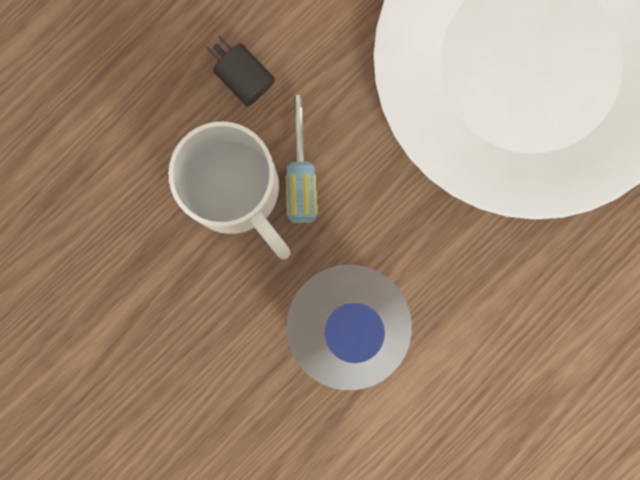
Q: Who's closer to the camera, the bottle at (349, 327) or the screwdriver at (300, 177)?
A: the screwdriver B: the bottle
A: B
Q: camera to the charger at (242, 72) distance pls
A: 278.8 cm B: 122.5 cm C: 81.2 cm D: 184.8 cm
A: C
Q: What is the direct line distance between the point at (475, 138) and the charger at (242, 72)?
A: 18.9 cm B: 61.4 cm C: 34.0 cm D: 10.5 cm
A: A
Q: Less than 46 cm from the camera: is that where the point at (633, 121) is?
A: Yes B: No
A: B
